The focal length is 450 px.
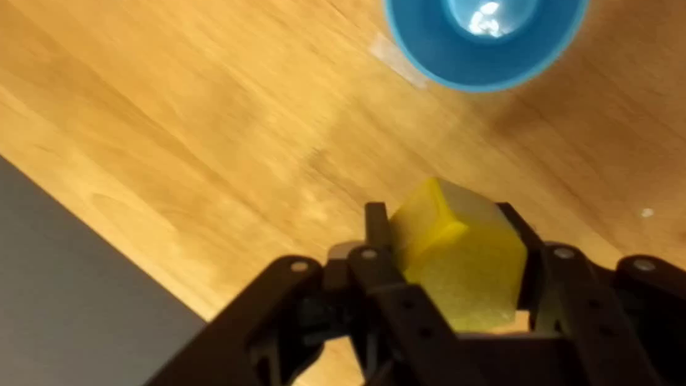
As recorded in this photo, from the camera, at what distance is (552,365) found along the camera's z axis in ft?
0.281

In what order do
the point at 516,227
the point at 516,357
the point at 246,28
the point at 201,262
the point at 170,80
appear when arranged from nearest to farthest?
1. the point at 516,357
2. the point at 516,227
3. the point at 246,28
4. the point at 170,80
5. the point at 201,262

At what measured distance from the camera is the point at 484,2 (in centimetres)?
25.0

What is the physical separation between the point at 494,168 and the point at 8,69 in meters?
0.426

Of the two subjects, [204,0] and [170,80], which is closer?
[204,0]

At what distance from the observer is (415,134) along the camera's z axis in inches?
11.97

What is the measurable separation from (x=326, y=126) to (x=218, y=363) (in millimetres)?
253

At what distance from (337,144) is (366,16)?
8.9 cm

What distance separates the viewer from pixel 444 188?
153 mm

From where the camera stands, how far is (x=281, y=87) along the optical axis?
32.8cm

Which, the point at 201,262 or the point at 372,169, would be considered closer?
the point at 372,169

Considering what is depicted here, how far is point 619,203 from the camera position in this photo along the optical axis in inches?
10.78

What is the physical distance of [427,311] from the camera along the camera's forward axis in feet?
0.304

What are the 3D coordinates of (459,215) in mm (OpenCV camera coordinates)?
(34, 7, 132)

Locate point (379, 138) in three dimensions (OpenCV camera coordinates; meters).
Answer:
(0.025, -0.038, 0.315)

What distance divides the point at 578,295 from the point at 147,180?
389 mm

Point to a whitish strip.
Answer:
(397, 61)

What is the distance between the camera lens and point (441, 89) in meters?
0.287
